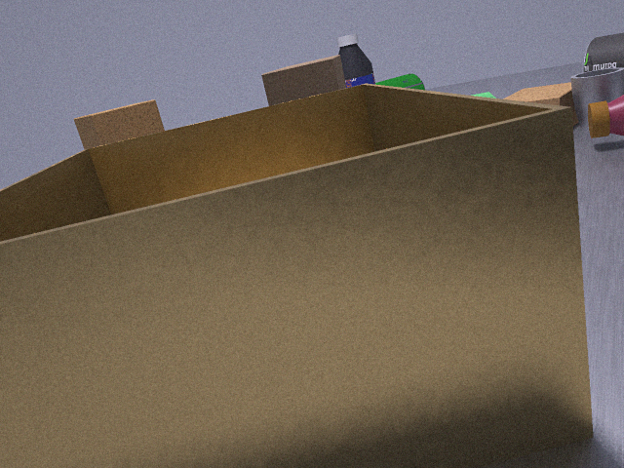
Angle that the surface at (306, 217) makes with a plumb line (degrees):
0
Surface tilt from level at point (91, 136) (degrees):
90
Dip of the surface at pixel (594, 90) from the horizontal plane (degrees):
87
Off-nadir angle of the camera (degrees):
72
